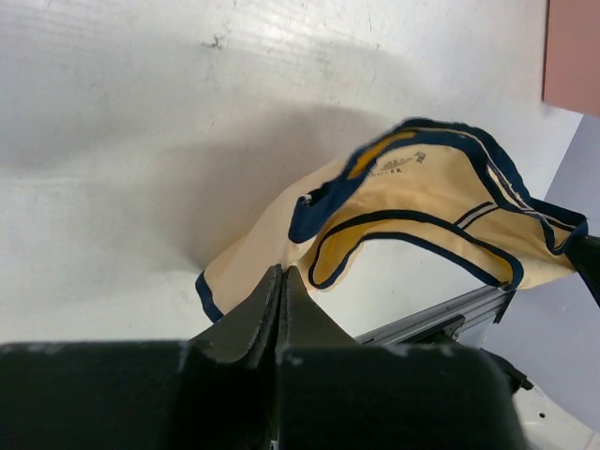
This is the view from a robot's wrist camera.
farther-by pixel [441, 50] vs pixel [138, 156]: 12.3 cm
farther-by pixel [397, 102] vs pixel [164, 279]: 7.1 cm
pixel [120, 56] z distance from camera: 18.4 cm
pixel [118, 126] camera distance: 19.7 cm
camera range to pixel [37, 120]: 17.4 cm
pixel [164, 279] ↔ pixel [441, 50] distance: 30.8 cm
